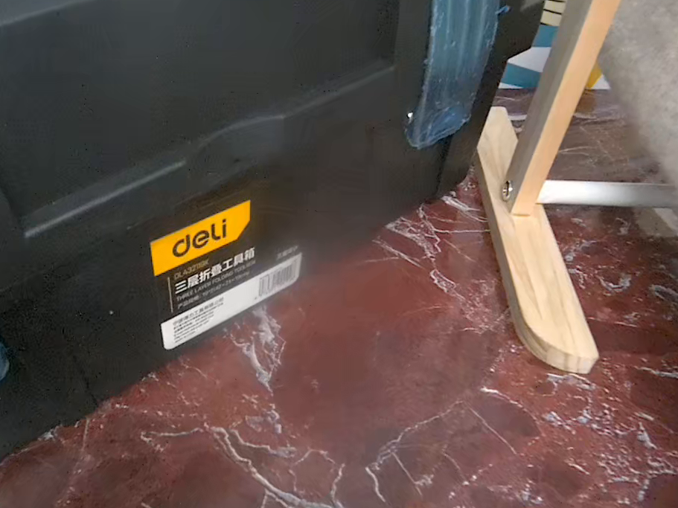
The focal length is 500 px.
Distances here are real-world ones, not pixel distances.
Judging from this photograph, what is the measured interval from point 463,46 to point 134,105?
16.2cm

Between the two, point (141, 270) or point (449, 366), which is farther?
point (449, 366)

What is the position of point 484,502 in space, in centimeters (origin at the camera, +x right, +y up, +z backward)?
(5.8, -9.7, -21.8)

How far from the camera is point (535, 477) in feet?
0.751

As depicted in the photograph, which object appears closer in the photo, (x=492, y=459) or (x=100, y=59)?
(x=100, y=59)

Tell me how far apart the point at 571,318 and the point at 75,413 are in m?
0.248

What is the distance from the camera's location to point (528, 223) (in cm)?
32.7

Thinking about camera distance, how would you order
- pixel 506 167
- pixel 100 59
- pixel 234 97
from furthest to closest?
1. pixel 506 167
2. pixel 234 97
3. pixel 100 59

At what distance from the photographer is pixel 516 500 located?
0.725 ft

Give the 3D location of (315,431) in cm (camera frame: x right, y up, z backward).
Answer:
(-1.3, -7.8, -23.1)

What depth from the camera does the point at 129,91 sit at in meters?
0.153

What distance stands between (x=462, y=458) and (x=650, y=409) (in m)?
0.093

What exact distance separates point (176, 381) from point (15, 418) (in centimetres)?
7.7

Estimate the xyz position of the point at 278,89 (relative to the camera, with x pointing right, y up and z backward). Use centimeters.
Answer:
(-2.5, 6.0, -19.8)

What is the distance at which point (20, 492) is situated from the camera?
0.194 m

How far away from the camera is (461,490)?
220 millimetres

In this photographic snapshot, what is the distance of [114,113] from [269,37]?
0.063m

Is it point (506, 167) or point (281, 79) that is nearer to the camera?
point (281, 79)

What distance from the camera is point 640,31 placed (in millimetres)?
303

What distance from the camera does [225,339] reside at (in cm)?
26.2

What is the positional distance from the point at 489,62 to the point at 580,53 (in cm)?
4.0

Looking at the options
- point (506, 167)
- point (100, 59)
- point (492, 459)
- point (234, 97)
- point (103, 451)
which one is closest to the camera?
point (100, 59)

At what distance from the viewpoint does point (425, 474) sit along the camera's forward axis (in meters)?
0.223
